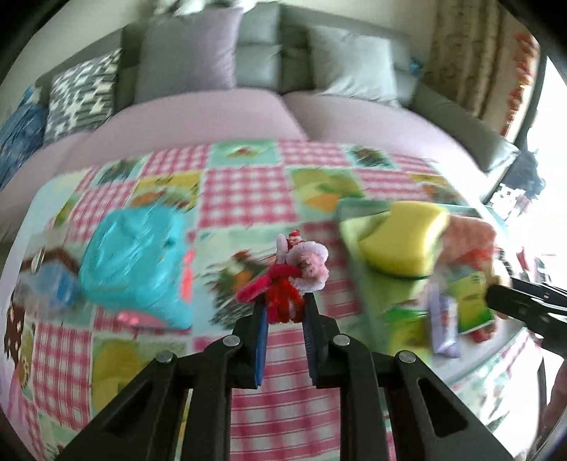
Q1. Estimate the distance from the camera to the surface at [194, 161].
A1. 32.6 cm

Q2. Can you tell if the surface at [317, 409] is closer to the camera than the surface at [434, 170]?
A2. Yes

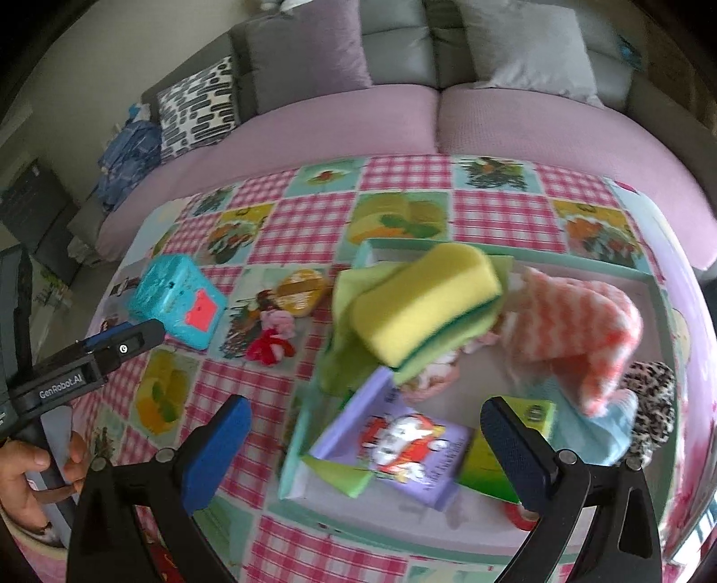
Q3. Estimate the distance from the camera to the surface at [371, 348].
A3. 16.3 cm

Q4. Can you tell if the surface at [430, 223] is closer to the camera than the surface at [135, 354]?
A4. No

